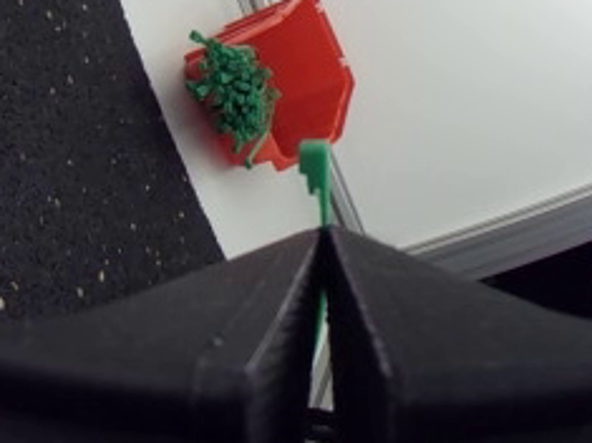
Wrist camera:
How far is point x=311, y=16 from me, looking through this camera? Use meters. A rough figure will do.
0.69 m
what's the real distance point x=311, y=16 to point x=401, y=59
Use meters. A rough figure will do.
0.18 m
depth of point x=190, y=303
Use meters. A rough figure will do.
0.07 m
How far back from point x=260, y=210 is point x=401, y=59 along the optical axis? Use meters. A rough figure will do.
0.14 m
